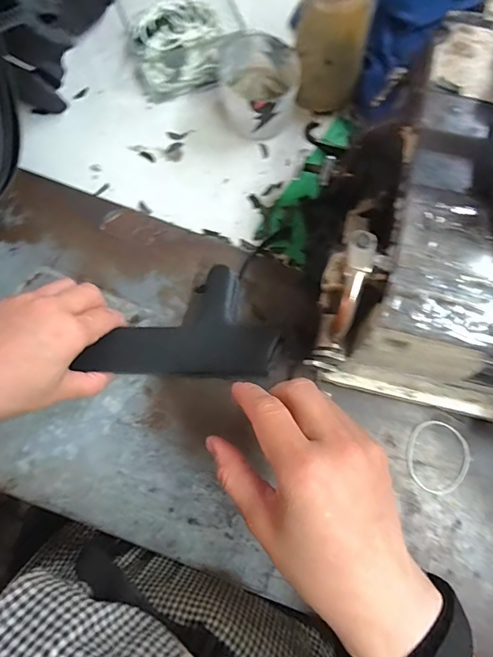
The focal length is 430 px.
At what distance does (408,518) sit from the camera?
332 millimetres

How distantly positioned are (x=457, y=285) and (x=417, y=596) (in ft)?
0.510

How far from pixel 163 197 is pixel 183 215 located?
0.026 metres

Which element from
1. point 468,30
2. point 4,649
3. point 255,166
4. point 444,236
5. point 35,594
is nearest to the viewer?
point 4,649

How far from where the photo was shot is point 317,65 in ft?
1.208

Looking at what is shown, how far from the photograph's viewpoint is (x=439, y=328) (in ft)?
0.791

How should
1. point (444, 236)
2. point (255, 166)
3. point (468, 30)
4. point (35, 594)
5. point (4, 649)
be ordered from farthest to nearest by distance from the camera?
1. point (255, 166)
2. point (468, 30)
3. point (444, 236)
4. point (35, 594)
5. point (4, 649)

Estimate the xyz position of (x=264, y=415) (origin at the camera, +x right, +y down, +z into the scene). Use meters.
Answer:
(0.009, 0.044, 0.219)

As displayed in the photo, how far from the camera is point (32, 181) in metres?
0.384

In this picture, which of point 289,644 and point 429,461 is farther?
point 429,461

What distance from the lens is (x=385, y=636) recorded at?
0.189m

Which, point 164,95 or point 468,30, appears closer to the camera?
point 468,30

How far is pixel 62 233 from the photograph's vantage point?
1.236 ft

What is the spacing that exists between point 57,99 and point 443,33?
0.328 m

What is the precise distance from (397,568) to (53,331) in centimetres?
22.9

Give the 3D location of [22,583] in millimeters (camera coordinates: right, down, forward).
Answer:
(-103, 117, 198)

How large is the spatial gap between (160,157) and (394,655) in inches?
15.58

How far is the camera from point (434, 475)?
13.39 inches

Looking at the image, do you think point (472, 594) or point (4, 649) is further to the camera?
point (472, 594)

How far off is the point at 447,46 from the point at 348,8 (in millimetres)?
106

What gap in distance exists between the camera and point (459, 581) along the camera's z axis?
32.3cm

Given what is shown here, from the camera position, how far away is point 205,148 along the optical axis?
40.3 cm

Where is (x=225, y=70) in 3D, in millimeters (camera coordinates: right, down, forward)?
(-19, -234, 390)
